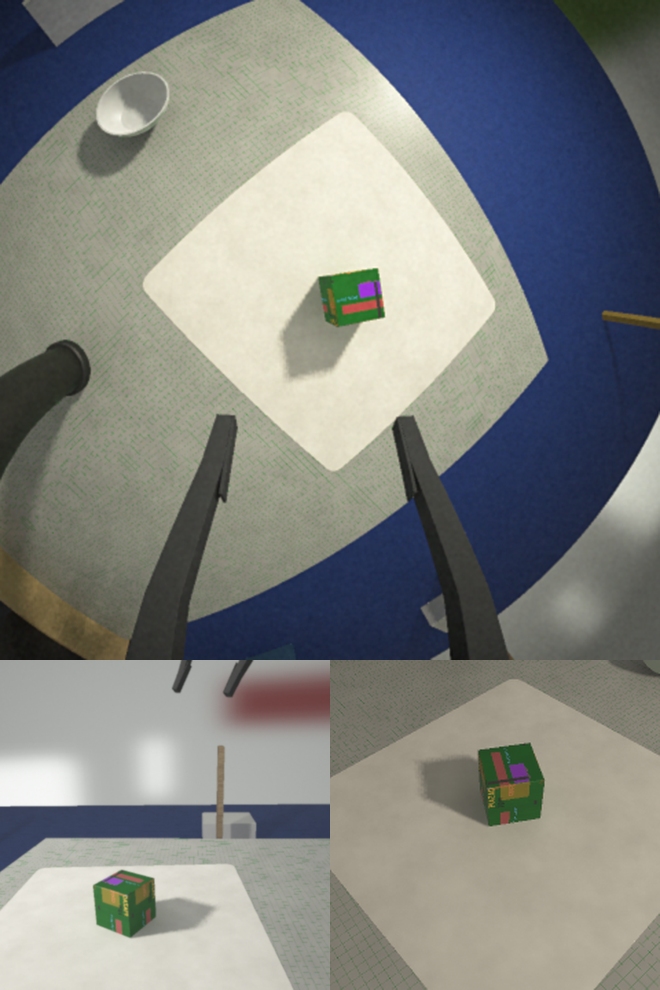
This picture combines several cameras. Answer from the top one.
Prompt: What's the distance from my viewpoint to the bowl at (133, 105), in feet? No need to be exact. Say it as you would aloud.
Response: one foot

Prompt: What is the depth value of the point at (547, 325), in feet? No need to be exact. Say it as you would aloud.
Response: six feet

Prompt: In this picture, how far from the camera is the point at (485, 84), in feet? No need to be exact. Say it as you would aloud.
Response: five feet

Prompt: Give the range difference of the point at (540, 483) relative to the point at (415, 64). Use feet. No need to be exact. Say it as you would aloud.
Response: two feet

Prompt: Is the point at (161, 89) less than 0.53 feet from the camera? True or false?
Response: false

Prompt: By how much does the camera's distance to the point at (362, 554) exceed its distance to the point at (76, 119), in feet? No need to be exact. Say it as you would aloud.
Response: four feet

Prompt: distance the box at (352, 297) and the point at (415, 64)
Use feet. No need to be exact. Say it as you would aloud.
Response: six feet

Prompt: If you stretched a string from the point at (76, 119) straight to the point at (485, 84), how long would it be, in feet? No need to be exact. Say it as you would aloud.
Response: seven feet

